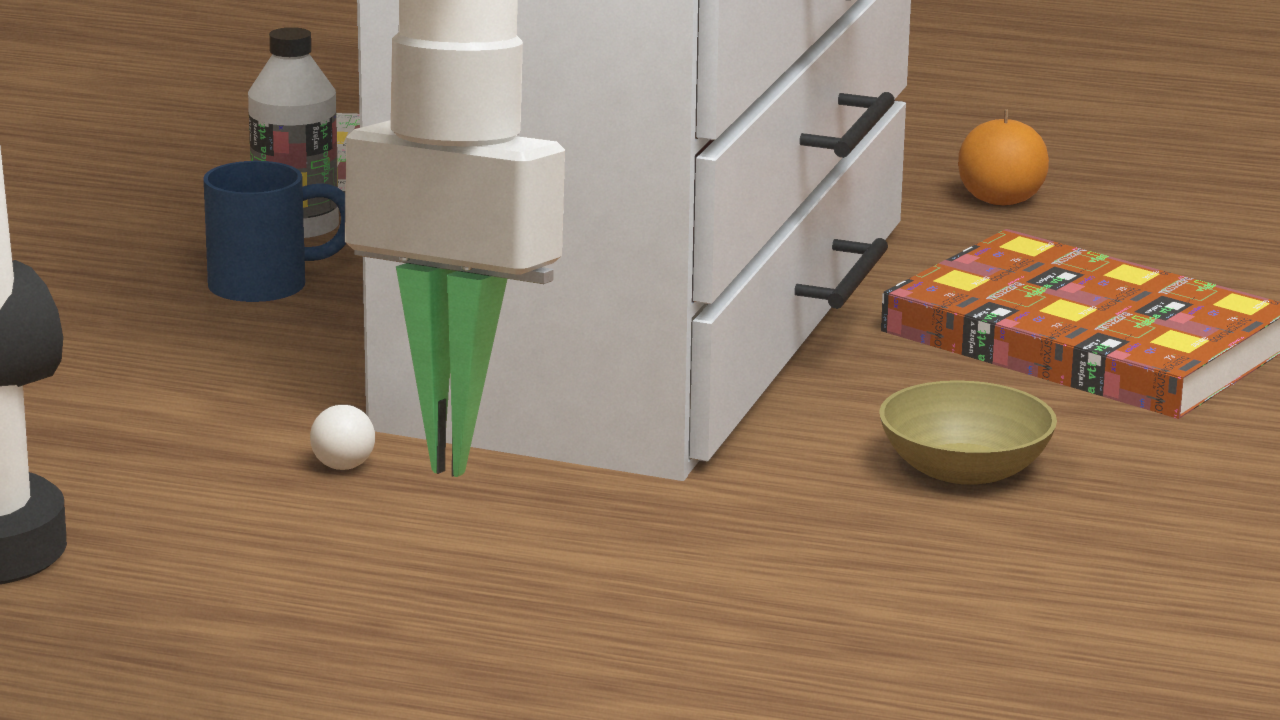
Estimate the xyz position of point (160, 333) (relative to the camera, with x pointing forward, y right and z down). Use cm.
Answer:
(219.2, -32.4, -1.8)

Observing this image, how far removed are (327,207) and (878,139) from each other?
40.6cm

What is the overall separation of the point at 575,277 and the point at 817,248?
0.261 m

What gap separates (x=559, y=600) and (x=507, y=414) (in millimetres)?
204

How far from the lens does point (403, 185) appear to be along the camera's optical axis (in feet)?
4.915

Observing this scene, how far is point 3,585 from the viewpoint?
6.061ft

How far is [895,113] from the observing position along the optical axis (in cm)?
232.2

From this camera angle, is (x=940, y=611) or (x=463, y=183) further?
(x=940, y=611)

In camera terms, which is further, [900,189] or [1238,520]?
[900,189]

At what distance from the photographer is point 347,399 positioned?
2095 millimetres

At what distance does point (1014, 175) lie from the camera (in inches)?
94.83

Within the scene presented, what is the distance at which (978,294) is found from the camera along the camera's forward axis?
86.60 inches

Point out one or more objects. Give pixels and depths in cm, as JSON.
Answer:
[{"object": "bottle", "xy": [297, 121], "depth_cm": 232.6}, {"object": "mug", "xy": [261, 230], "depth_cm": 222.7}]

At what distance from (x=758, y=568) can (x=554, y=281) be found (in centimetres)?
22.4

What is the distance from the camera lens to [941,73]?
2737mm

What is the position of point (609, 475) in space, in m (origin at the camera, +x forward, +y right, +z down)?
(1.994, -0.019, 0.071)

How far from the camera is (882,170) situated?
2.307 m

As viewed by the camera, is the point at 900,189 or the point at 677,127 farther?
the point at 900,189
